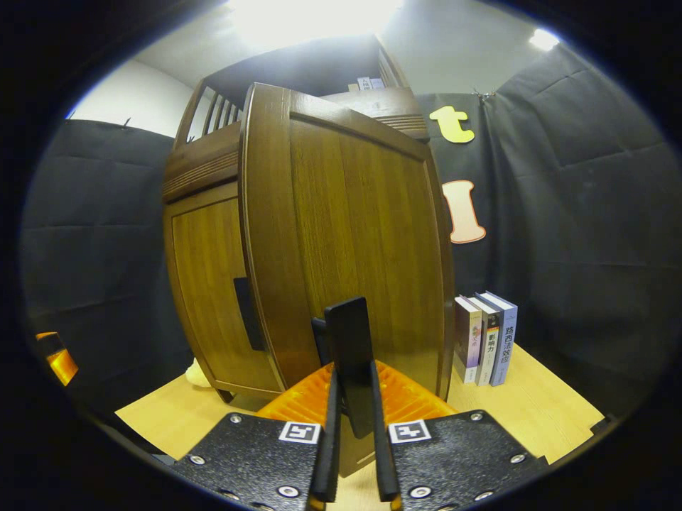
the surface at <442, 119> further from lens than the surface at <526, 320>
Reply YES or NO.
YES
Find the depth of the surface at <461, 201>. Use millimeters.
717
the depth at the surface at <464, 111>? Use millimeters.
647
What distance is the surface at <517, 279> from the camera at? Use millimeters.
647
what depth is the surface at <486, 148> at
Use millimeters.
646
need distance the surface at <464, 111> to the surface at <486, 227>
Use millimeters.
561
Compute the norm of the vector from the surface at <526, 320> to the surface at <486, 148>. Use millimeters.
748
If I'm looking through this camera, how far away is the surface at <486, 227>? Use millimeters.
697
